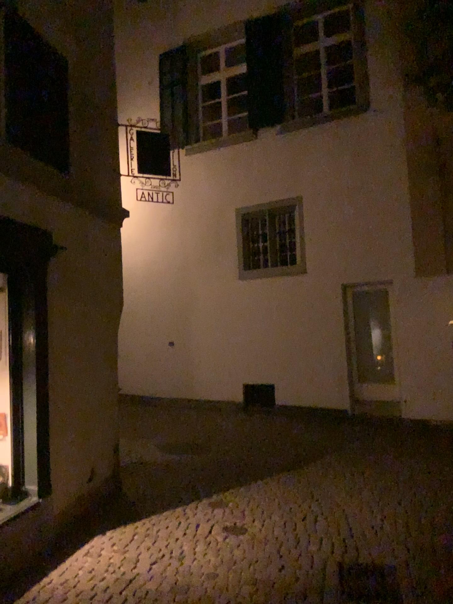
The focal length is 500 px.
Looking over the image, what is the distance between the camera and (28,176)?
3.83 meters

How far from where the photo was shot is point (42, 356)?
3.90 metres

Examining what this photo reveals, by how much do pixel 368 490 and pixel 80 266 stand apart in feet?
11.3

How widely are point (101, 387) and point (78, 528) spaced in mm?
1292

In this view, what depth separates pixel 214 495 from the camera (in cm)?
477

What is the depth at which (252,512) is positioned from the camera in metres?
4.39

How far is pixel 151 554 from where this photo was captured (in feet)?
12.0

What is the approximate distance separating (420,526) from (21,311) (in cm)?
361

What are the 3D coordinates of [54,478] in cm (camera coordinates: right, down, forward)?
(-134, 144, 392)

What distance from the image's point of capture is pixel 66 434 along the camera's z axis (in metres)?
4.19

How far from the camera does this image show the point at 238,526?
13.5 feet

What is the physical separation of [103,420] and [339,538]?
95.1 inches

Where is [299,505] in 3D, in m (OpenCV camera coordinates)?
(0.67, 1.89, 4.51)

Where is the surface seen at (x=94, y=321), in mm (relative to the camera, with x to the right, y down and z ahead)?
(-1261, 245, 4816)

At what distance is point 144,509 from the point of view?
4.52m

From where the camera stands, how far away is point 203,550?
147 inches
